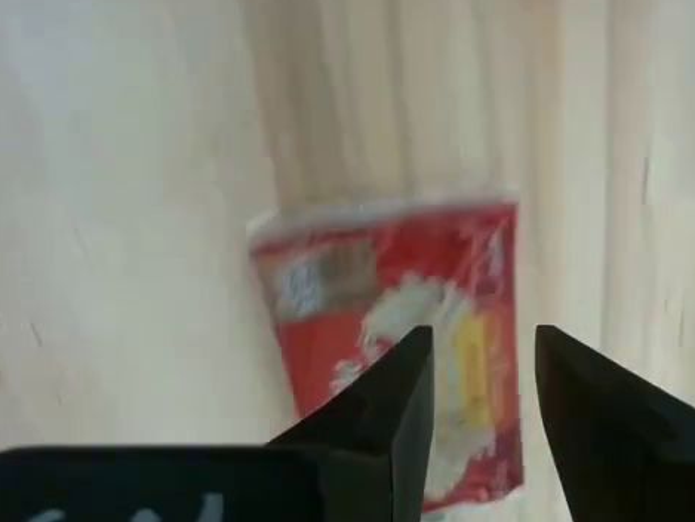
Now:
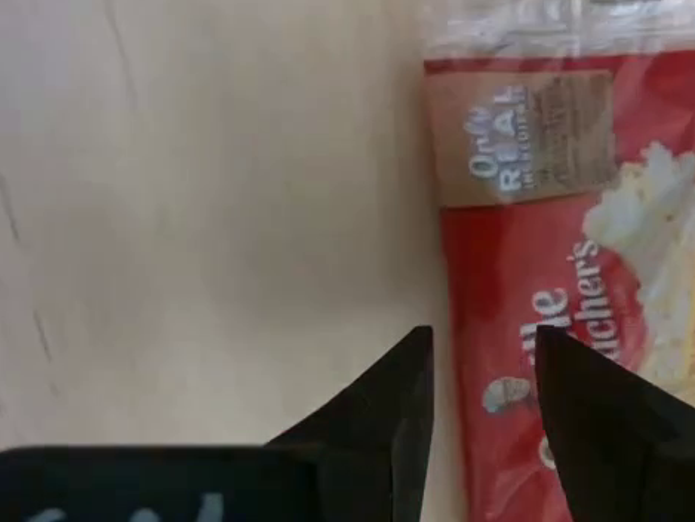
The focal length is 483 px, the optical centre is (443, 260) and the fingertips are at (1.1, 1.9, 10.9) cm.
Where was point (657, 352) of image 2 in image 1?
[440, 391]
